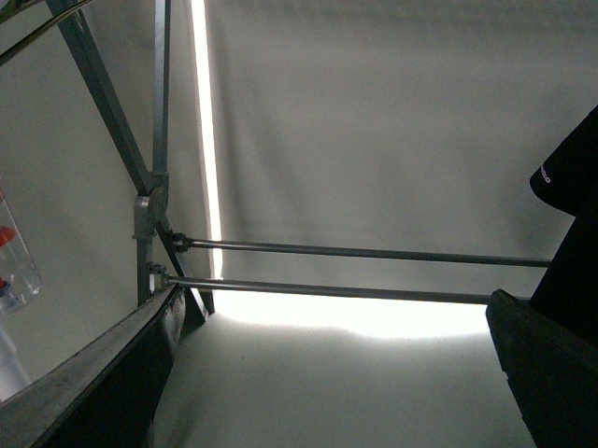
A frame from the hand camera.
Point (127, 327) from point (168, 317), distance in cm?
1.1 cm
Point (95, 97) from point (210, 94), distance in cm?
60.8 cm
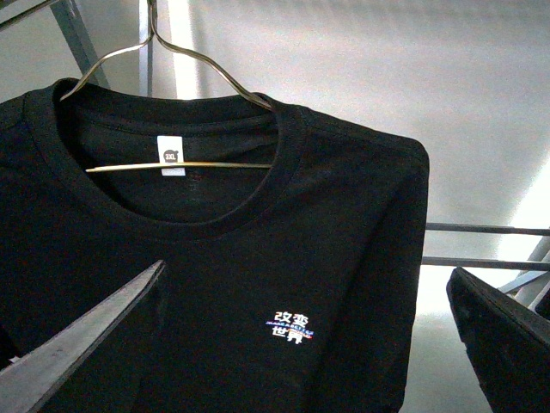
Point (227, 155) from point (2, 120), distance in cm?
15.5 cm
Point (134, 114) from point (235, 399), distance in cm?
35.5 cm
